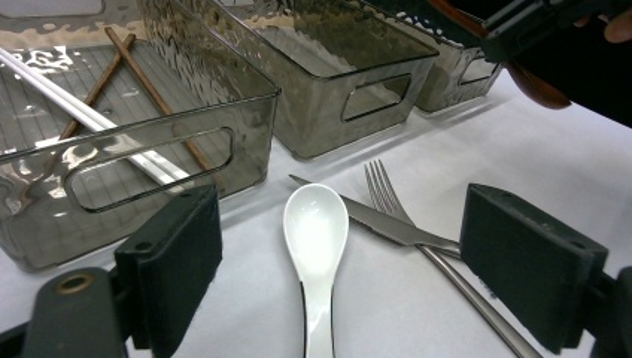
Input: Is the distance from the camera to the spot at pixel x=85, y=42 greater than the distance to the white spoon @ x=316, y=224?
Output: Yes
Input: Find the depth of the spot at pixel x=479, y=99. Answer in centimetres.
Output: About 42.4 centimetres
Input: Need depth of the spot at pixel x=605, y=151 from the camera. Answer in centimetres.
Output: About 38.6 centimetres
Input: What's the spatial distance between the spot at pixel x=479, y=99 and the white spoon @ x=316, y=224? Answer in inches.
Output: About 13.0 inches
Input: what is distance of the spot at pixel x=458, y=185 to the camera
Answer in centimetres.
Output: About 28.6 centimetres
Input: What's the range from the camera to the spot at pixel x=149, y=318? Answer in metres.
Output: About 0.064 metres
